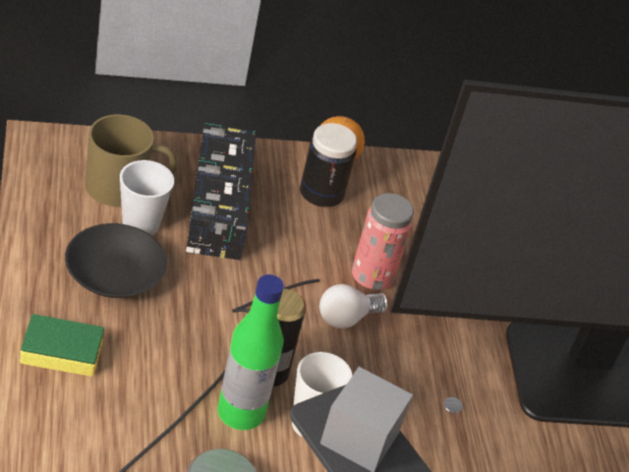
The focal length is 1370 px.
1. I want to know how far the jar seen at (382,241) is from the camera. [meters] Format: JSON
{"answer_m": 1.82}
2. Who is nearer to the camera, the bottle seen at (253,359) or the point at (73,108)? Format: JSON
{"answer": "bottle seen at (253,359)"}
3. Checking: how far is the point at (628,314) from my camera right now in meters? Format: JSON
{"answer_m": 1.76}
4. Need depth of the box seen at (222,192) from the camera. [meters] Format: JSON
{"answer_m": 1.88}
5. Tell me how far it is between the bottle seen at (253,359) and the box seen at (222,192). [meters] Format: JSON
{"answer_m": 0.36}
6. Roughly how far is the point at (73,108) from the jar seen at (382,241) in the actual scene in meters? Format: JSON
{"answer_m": 1.65}
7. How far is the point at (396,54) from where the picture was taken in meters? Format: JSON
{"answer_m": 3.69}
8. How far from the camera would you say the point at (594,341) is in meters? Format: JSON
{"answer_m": 1.81}
